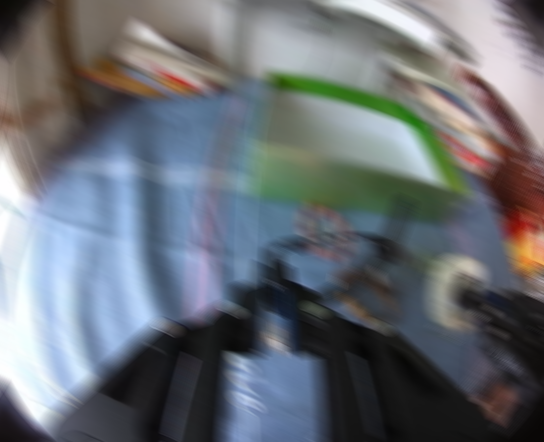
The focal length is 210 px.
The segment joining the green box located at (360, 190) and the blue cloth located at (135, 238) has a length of 23cm.
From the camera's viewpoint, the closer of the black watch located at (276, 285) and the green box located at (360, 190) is the black watch.
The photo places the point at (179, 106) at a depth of 31cm.
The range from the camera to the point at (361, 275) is 12cm.
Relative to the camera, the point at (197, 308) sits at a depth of 16cm.
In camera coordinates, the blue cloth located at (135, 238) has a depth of 18cm.
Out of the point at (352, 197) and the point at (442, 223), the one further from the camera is the point at (442, 223).
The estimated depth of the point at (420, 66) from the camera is 21cm.
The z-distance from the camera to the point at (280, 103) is 31cm.
